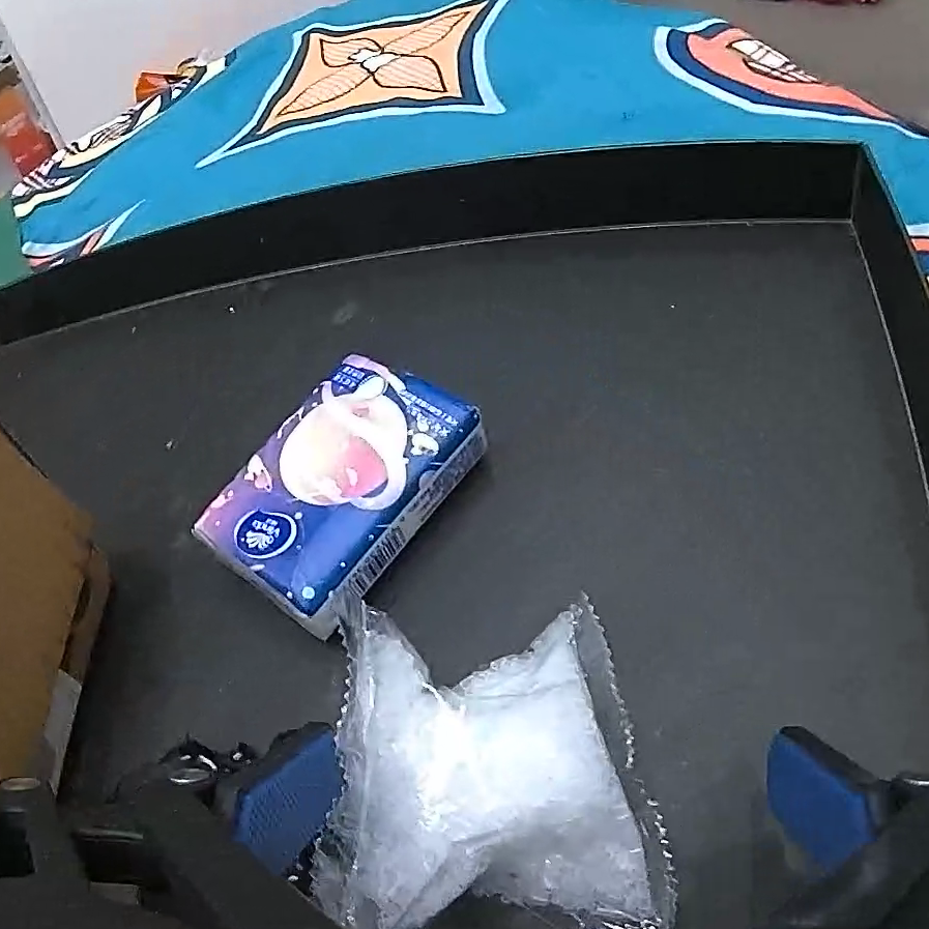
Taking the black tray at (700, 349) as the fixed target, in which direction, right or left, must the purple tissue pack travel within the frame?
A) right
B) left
A
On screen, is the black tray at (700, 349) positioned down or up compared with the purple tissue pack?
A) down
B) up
B
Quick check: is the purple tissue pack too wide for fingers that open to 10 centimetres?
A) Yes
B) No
B
